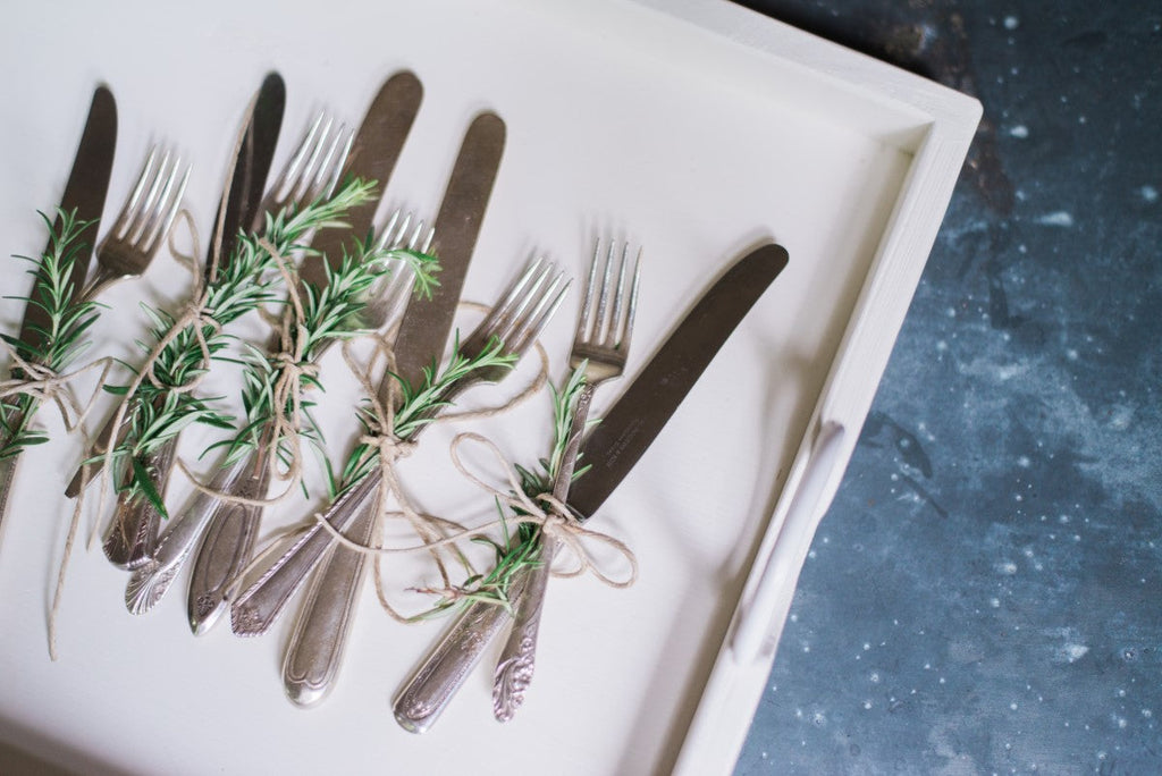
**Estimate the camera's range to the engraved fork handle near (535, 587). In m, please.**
0.321 meters

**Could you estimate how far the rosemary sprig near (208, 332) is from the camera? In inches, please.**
13.0 inches

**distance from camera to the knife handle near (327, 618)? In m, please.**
0.324 meters

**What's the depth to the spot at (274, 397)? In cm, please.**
32.1 centimeters

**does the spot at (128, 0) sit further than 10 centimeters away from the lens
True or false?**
true

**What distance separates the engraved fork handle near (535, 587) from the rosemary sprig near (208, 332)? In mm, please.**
162 millimeters

